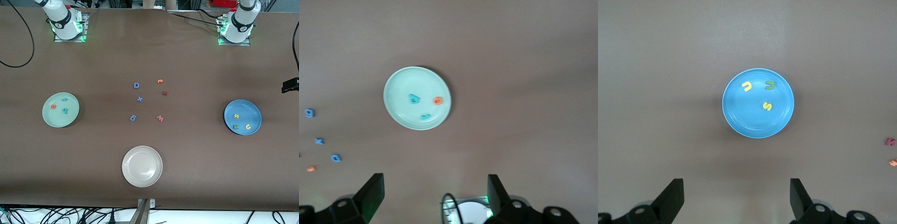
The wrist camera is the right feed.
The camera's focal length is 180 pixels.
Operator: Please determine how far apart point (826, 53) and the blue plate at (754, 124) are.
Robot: 27.7 centimetres.
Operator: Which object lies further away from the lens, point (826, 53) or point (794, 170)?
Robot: Point (794, 170).
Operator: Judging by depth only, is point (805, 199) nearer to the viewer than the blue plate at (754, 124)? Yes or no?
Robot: Yes.
